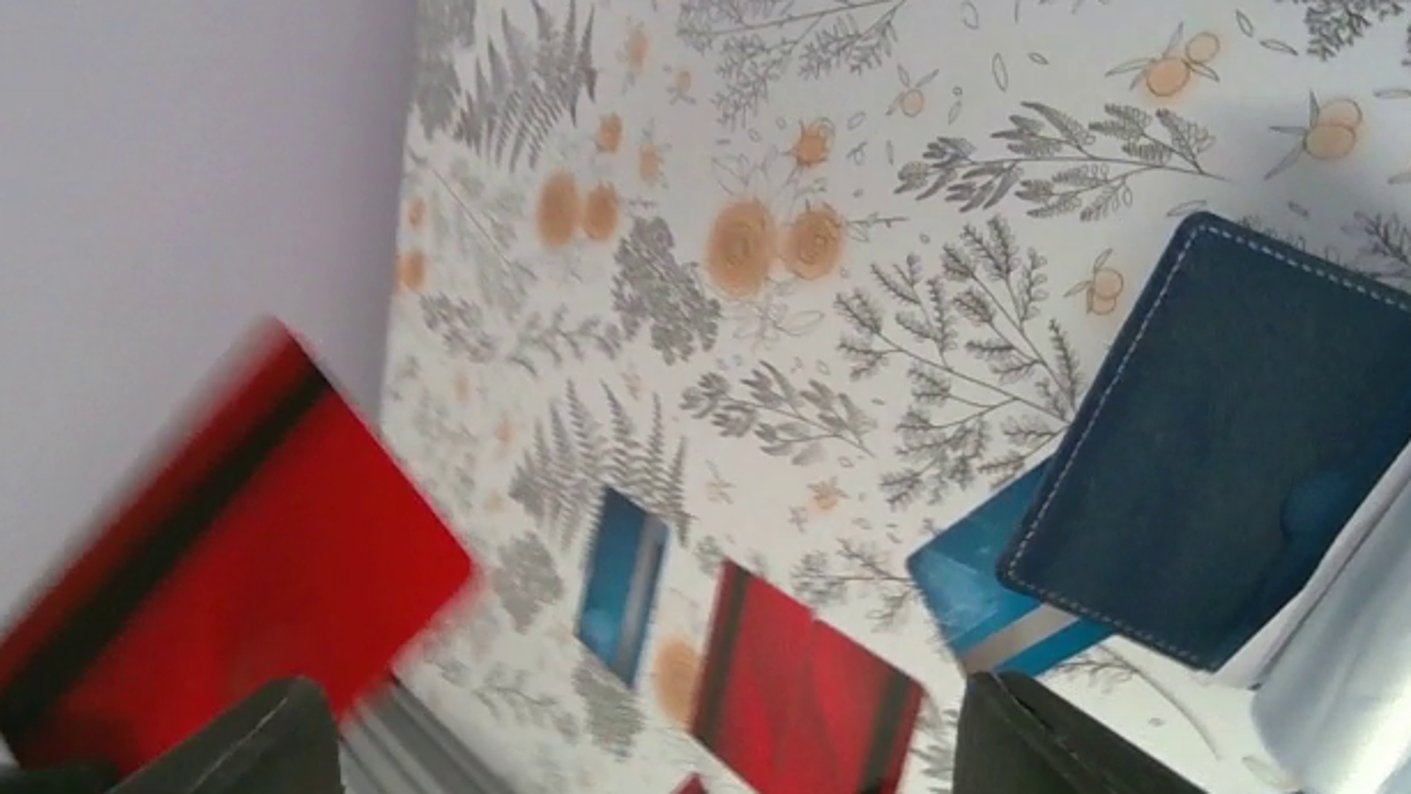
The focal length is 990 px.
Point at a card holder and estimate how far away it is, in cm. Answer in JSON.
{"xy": [1276, 376], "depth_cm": 22.9}
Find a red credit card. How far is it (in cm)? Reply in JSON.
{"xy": [272, 567], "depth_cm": 14.8}
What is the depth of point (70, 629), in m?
0.16
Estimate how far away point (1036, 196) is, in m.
0.31
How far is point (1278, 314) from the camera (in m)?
0.23
